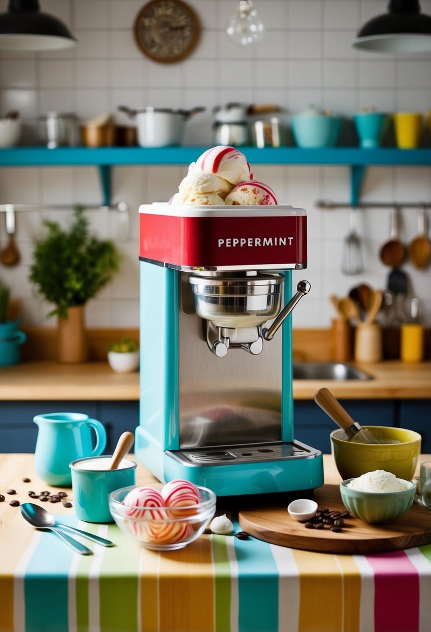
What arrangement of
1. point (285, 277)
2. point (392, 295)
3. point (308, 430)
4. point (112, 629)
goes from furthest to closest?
point (392, 295)
point (308, 430)
point (285, 277)
point (112, 629)

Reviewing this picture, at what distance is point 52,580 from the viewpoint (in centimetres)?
114

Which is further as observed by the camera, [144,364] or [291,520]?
[144,364]

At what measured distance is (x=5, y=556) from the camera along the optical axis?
1212 millimetres

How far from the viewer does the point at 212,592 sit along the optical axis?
1141mm

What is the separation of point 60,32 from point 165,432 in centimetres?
147

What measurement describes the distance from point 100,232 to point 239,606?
2366mm

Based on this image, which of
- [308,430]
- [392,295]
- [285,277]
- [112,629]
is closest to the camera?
[112,629]

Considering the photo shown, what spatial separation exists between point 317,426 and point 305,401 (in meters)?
0.10

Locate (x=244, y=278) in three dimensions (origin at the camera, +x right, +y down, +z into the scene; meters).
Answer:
(0.05, -0.06, 1.36)

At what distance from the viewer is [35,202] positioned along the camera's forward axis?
3316 millimetres

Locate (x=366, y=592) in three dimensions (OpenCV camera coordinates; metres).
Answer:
(0.21, 0.39, 1.14)

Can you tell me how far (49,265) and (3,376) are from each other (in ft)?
1.55

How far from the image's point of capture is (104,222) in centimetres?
333

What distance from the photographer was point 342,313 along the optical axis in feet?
10.9

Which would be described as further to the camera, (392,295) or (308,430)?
(392,295)

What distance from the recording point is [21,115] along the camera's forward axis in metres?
3.27

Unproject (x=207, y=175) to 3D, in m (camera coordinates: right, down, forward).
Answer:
(-0.01, -0.24, 1.38)

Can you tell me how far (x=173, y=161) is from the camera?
118 inches

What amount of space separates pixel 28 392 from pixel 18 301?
0.69 m

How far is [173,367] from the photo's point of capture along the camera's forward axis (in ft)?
4.81

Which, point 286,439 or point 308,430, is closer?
point 286,439

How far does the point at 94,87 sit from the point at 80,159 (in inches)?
15.9
